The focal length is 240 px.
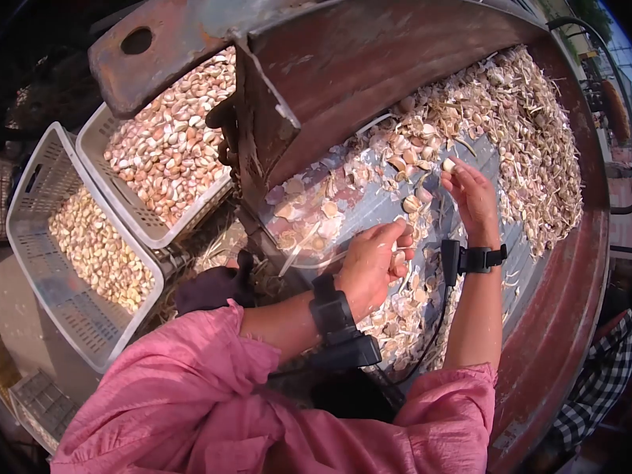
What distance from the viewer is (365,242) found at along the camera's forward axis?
261 mm

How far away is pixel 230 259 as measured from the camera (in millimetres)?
667

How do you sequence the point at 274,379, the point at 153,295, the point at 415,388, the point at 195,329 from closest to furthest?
the point at 195,329 < the point at 415,388 < the point at 153,295 < the point at 274,379

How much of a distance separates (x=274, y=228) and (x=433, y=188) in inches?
11.06

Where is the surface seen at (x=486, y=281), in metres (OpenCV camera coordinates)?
(0.233, 0.061, 0.268)

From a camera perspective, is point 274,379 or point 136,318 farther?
point 274,379

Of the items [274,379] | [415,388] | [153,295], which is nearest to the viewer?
[415,388]

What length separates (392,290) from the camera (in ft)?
1.141

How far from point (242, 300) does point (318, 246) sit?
0.120 metres

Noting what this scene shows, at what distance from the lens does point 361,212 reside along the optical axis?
1.108 feet

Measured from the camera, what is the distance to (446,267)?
1.073 ft

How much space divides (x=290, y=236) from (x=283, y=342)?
0.423ft

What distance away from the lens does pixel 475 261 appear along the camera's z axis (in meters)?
0.285

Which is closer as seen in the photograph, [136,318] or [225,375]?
[225,375]

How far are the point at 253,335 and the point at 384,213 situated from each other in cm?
24.5

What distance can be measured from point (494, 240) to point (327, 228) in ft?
0.777

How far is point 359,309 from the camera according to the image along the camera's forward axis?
0.229 metres

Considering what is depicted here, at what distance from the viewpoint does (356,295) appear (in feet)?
0.739

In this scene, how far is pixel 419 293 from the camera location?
0.365m

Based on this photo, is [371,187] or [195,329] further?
[371,187]

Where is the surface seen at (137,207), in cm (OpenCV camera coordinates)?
(-38.7, -6.5, 42.2)

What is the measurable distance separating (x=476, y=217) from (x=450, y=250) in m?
0.064

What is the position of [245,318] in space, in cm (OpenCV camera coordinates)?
(-7.1, 8.2, 22.8)
